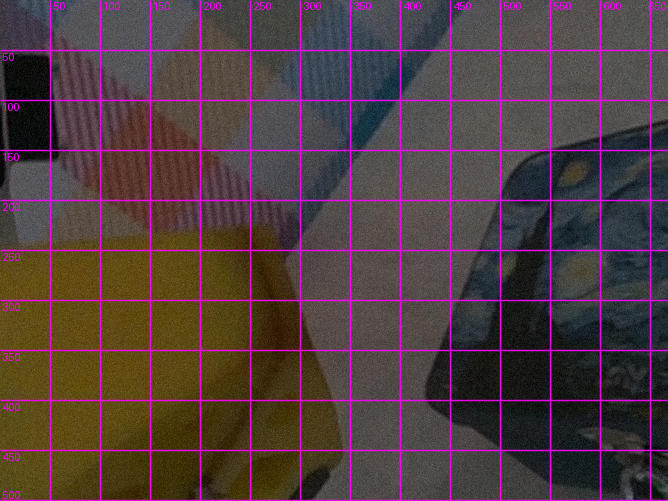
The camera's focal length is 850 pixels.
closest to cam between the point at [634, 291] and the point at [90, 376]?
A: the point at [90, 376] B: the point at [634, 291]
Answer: A
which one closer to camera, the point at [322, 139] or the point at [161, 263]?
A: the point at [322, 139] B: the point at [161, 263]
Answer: B
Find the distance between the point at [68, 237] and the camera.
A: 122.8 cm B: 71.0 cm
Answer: B
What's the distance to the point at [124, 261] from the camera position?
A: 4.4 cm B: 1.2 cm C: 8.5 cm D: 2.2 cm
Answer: C
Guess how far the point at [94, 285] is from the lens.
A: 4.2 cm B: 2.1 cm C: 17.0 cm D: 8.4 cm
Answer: D
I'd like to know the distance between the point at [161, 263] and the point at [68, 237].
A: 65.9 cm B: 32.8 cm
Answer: A
